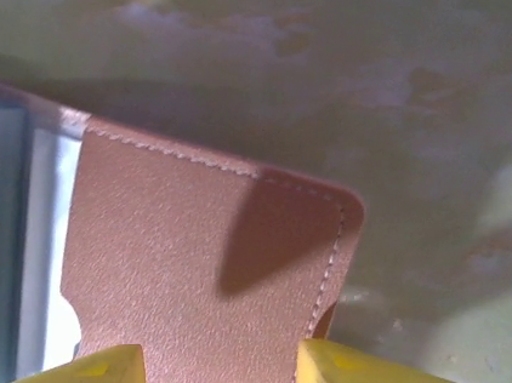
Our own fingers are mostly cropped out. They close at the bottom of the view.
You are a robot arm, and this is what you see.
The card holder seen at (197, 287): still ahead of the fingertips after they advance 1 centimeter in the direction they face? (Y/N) Y.
